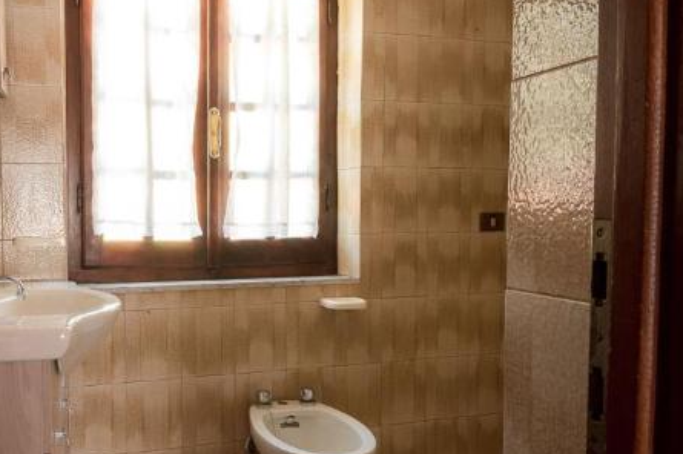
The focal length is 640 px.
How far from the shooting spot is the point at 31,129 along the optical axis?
6.59 feet

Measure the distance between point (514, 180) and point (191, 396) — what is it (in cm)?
178

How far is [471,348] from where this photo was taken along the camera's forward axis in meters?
2.98

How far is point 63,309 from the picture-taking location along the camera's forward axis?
71.8 inches

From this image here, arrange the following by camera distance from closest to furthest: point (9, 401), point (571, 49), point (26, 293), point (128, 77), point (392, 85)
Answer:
point (571, 49) < point (9, 401) < point (26, 293) < point (128, 77) < point (392, 85)

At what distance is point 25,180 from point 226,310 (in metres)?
0.90

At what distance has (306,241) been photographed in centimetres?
276

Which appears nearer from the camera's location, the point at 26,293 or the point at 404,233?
the point at 26,293

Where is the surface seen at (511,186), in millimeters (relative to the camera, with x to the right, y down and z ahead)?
(205, -50, 906)

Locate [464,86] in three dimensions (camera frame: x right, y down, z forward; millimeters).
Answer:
(475, -591, 2951)

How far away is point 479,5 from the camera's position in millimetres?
2980

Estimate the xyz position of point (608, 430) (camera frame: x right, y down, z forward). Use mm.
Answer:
(225, 183, 630)

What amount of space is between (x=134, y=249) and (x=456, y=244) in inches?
55.2

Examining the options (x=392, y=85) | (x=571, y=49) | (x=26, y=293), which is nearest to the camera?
(x=571, y=49)

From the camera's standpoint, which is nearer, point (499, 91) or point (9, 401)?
point (9, 401)

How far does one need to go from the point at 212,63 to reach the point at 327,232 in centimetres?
86

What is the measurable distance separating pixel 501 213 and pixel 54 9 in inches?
81.3

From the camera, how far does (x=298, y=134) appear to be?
2722mm

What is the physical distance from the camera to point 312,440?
2.32 meters

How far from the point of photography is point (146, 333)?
226 centimetres

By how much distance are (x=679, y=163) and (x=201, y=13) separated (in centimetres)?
224

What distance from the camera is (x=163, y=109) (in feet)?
7.90

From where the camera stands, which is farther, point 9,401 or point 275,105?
point 275,105
